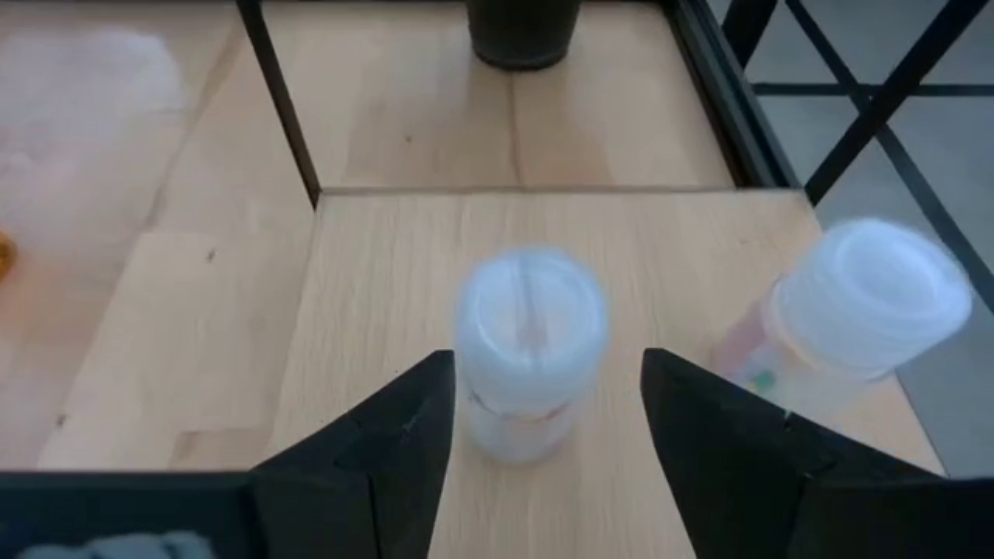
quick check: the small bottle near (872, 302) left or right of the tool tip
Looks like right.
